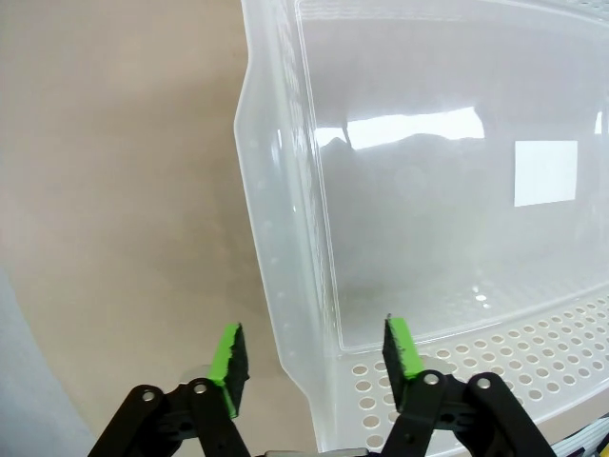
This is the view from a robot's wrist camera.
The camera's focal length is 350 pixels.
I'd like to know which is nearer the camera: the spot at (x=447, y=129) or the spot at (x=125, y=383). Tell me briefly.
It's the spot at (x=447, y=129).
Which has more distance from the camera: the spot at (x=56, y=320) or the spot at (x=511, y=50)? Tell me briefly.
It's the spot at (x=56, y=320).
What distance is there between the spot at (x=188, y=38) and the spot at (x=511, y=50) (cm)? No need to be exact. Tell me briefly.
I'd say 16 cm.
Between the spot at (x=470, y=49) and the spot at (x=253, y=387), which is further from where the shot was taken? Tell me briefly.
The spot at (x=253, y=387) is farther.
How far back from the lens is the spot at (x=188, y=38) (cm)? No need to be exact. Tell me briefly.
It's about 13 cm away.
